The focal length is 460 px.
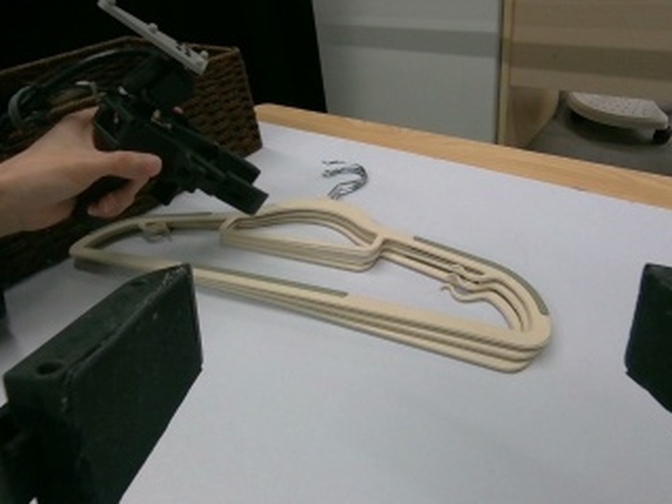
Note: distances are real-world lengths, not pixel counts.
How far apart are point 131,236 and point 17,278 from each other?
0.098m

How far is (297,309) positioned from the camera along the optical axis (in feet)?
1.115

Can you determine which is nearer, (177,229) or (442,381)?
(442,381)

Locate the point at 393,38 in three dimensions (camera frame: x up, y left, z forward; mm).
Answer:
(724, -198, 1534)

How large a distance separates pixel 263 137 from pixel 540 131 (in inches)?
62.35

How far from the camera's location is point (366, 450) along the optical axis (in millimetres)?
244

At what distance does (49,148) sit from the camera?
1.145ft

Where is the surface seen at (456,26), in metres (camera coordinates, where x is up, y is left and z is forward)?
(0.715, -0.384, 1.413)

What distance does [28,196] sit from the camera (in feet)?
1.103

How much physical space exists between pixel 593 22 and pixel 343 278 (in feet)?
4.235

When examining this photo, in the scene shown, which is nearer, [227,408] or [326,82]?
[227,408]

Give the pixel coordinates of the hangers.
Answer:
(374,309)

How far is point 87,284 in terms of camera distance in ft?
1.346

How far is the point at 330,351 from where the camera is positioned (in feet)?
0.995

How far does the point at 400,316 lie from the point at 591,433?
0.130 m

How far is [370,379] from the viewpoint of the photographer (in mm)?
281

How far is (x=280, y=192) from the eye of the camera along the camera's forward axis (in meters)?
0.490

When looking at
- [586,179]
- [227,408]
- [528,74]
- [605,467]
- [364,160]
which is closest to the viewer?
[605,467]
